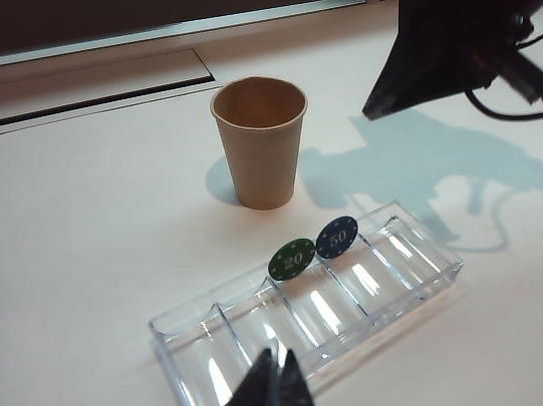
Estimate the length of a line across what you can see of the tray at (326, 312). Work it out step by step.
True size ≈ 22.0 cm
Edges: (171, 384), (450, 250)
Apparent size = √((450 - 171)² + (384 - 250)²) = 310 px
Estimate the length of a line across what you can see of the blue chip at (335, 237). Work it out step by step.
True size ≈ 3.6 cm
Edges: (319, 254), (353, 219)
Apparent size = √((353 - 319)² + (254 - 219)²) = 49 px
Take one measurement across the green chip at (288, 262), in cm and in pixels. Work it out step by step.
True size ≈ 3.7 cm
Edges: (274, 279), (308, 240)
Apparent size = √((308 - 274)² + (279 - 240)²) = 52 px
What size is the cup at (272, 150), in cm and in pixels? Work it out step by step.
True size ≈ 10.7 cm
Edges: (250, 78), (288, 200)
Apparent size = √((288 - 250)² + (200 - 78)²) = 128 px
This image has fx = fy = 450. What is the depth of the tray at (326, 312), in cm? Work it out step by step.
Distance from the camera = focal length · true size / apparent size = 450 · 22.0 / 310 = 31.9 cm
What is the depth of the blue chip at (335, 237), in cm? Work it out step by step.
Distance from the camera = focal length · true size / apparent size = 450 · 3.6 / 49 = 33.1 cm
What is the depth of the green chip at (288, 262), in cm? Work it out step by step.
Distance from the camera = focal length · true size / apparent size = 450 · 3.7 / 52 = 32.0 cm
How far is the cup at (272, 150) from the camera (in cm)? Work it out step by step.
Distance from the camera = focal length · true size / apparent size = 450 · 10.7 / 128 = 37.6 cm
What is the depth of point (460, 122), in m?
0.498
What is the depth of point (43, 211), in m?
0.376
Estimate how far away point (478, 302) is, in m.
0.325
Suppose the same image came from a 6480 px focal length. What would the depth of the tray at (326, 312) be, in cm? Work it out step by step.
Distance from the camera = focal length · true size / apparent size = 6480 · 22.0 / 310 = 459.9 cm
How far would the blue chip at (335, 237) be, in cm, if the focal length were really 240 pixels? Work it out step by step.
Distance from the camera = focal length · true size / apparent size = 240 · 3.6 / 49 = 17.6 cm
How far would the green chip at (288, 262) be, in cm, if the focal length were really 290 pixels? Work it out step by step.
Distance from the camera = focal length · true size / apparent size = 290 · 3.7 / 52 = 20.6 cm
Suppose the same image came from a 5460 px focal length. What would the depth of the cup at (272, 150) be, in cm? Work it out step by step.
Distance from the camera = focal length · true size / apparent size = 5460 · 10.7 / 128 = 456.4 cm
